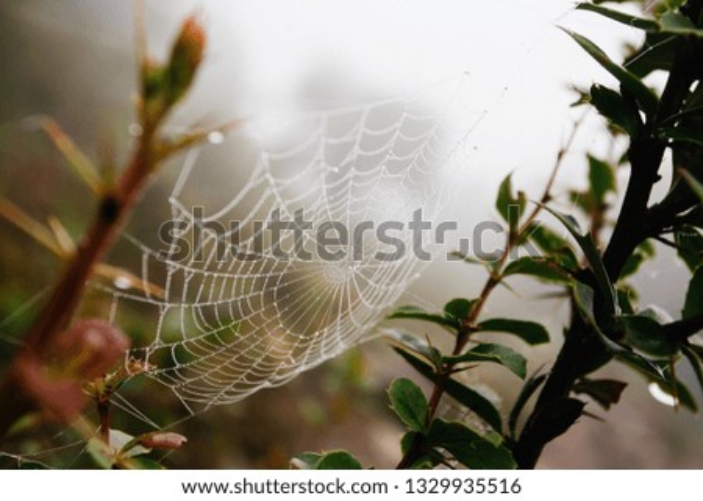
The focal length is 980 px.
the green leaf at pixel (458, 392) size along longest axis (cm)	3.2
